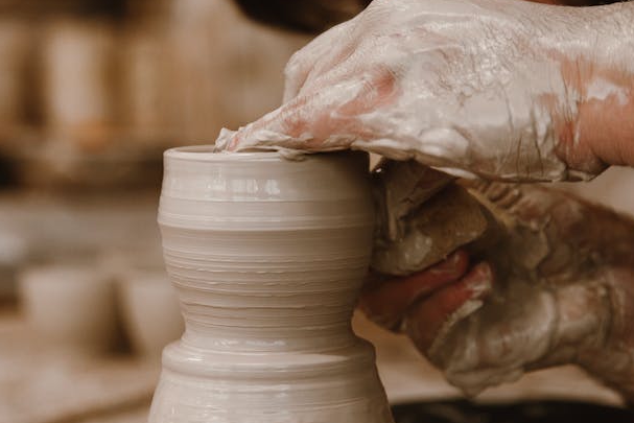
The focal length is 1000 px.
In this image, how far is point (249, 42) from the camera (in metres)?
3.62

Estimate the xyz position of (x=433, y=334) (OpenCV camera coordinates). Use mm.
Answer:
(159, 167, 1359)

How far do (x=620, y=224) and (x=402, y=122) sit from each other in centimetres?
74

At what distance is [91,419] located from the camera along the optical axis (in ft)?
6.70

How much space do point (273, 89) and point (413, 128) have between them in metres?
2.59

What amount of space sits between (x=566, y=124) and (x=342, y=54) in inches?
10.3

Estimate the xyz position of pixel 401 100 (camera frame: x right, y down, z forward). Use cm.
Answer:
(9, -11, 102)

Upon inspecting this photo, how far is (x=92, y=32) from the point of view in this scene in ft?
13.3

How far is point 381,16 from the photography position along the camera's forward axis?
1.10 m

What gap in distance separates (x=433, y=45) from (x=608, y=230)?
67 cm

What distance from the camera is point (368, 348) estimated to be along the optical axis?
115 centimetres

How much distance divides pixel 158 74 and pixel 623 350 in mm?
2990

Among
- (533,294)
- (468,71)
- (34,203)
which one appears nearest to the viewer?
(468,71)

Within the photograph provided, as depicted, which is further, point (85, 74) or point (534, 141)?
point (85, 74)

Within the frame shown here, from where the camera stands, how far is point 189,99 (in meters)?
4.11

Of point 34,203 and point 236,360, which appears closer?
point 236,360

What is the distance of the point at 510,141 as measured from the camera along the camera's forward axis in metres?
1.02

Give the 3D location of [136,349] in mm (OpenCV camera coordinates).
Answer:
(-484, 369, 2680)

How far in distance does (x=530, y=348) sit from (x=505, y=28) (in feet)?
1.86

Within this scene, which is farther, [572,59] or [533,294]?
[533,294]

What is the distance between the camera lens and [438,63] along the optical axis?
103cm

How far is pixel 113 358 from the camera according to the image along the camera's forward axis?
269 centimetres

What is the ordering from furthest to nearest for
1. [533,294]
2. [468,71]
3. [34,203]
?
[34,203]
[533,294]
[468,71]
